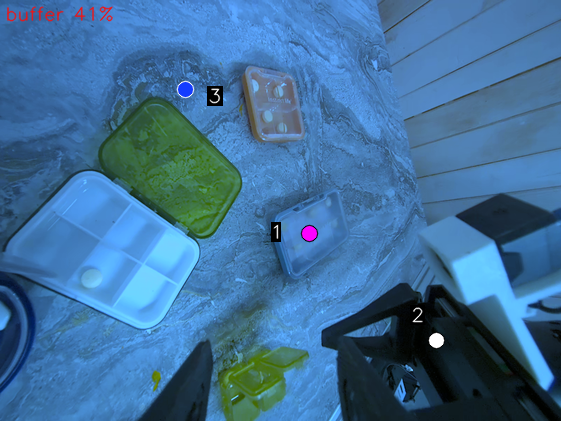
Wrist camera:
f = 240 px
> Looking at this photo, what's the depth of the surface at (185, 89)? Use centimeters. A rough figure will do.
21
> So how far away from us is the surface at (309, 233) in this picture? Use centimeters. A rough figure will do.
26
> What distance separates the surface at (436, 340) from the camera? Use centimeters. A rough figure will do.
17
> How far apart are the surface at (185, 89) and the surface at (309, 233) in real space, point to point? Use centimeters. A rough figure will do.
18
